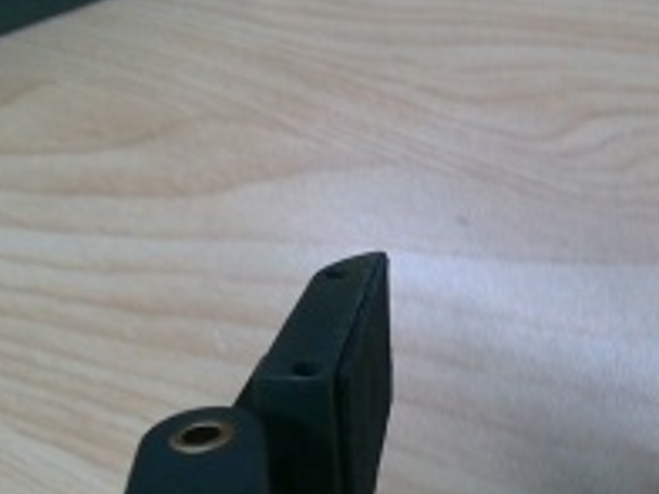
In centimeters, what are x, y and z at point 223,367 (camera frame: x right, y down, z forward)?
(-2.1, 2.6, 15.9)

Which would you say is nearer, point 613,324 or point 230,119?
point 613,324

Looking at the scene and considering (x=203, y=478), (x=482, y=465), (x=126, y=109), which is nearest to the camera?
(x=203, y=478)

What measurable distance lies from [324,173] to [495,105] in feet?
0.143

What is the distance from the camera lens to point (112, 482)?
15.5cm

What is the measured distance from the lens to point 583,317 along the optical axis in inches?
5.46

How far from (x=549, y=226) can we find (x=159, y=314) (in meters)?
0.088

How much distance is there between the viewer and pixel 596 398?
0.130 m

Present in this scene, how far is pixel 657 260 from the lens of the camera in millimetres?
139

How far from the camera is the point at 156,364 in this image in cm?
16.5

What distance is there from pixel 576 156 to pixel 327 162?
58 mm

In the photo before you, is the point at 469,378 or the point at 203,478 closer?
the point at 203,478

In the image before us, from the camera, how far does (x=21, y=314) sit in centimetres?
18.4

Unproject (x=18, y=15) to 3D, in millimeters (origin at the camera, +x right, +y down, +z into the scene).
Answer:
(-88, -67, 238)

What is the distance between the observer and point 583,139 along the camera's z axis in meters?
0.159

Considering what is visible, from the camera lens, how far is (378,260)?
0.357 ft

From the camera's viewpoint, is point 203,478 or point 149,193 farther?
point 149,193

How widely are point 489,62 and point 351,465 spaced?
0.128 metres

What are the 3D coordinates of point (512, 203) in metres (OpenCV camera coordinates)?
(0.040, -0.010, 0.157)

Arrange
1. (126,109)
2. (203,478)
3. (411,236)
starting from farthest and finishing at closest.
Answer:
(126,109) → (411,236) → (203,478)

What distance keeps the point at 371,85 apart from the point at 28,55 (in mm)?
107

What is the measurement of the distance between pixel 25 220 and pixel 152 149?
3.5cm

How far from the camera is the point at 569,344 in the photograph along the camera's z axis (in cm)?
13.7
